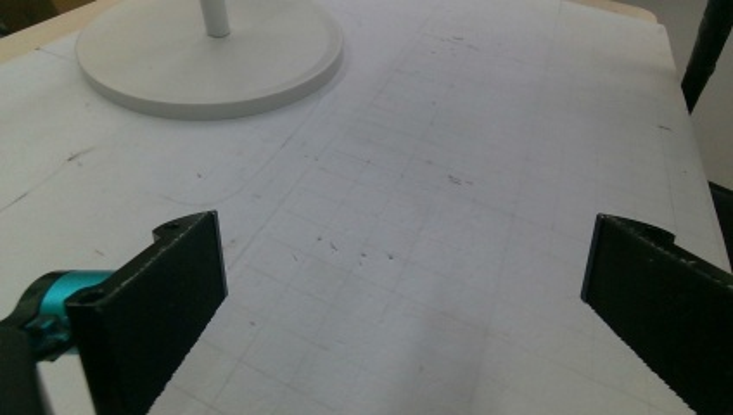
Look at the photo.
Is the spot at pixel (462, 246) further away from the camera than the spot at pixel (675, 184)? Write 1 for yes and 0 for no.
0
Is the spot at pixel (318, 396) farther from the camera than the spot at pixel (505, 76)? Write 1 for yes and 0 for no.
0
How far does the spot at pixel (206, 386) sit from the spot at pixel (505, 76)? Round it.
Around 32 centimetres
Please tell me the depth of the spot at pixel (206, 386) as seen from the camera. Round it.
Around 15 centimetres
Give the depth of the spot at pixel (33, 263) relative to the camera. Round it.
Around 18 centimetres
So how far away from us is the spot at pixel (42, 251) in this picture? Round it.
Around 18 centimetres
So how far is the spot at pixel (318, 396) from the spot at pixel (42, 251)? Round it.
Around 15 centimetres
